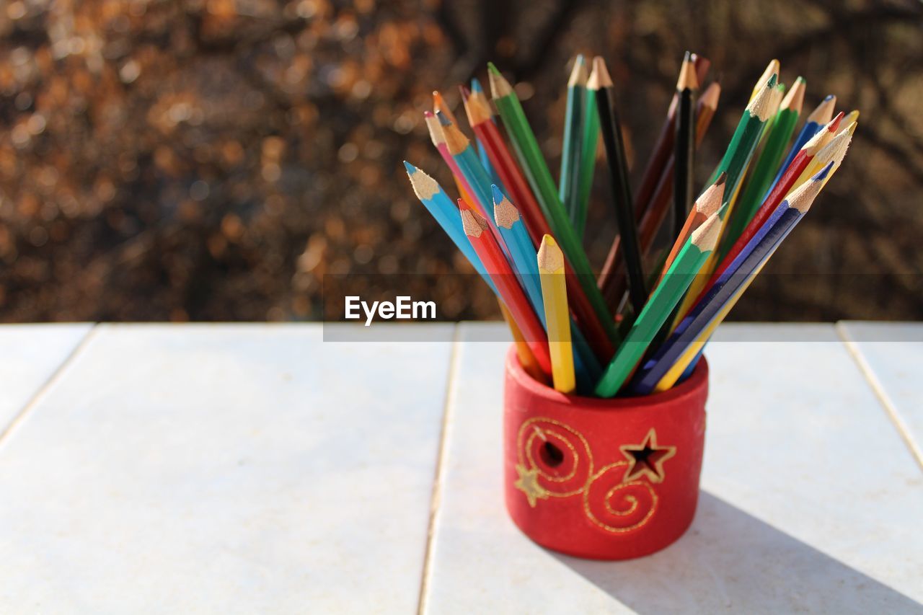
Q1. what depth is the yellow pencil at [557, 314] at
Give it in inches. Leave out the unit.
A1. 21.5

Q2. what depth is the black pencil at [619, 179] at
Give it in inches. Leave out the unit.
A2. 24.0

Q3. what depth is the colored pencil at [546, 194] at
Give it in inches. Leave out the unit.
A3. 23.2

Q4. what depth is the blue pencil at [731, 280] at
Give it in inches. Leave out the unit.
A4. 21.2

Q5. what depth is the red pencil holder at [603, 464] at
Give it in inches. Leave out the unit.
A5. 23.0

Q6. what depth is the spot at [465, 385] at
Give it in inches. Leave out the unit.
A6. 29.0

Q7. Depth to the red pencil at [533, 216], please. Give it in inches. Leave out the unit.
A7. 23.1

